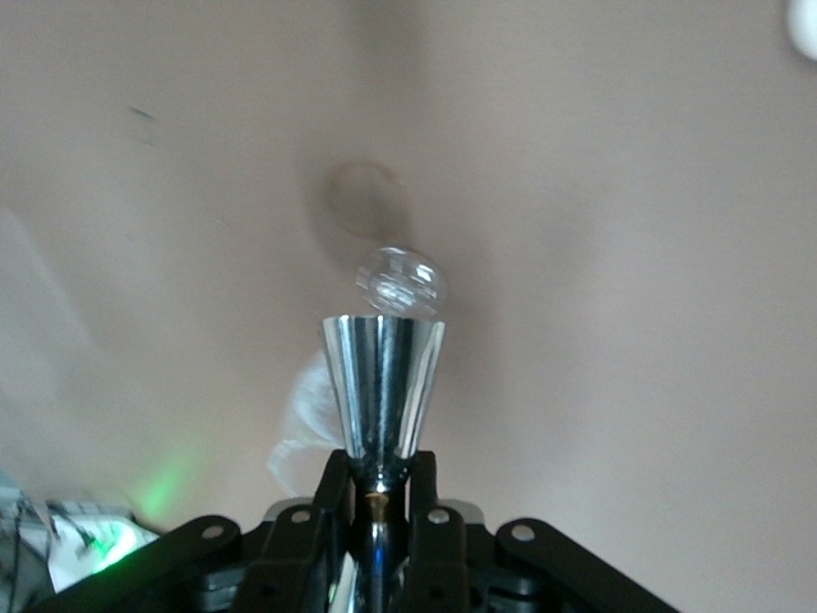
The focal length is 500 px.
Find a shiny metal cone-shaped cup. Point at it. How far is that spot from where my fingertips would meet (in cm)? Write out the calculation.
Where the fingertips would meet: pixel (381, 499), depth ≈ 16.4 cm
Shiny metal cone-shaped cup: pixel (381, 356), depth ≈ 13.7 cm
Ahead = object depth − fingertip depth = 13.7 − 16.4 = -2.7 cm
Right of the fingertips ≈ 0.2 cm
Down from the fingertips ≈ -5.0 cm
Straight-line distance = √(ahead² + right² + down²) = √((-2.7)² + 0.2² + (-5.0)²) = 5.7 cm
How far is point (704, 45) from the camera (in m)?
0.28
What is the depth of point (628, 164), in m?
0.33
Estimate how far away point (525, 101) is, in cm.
31.6
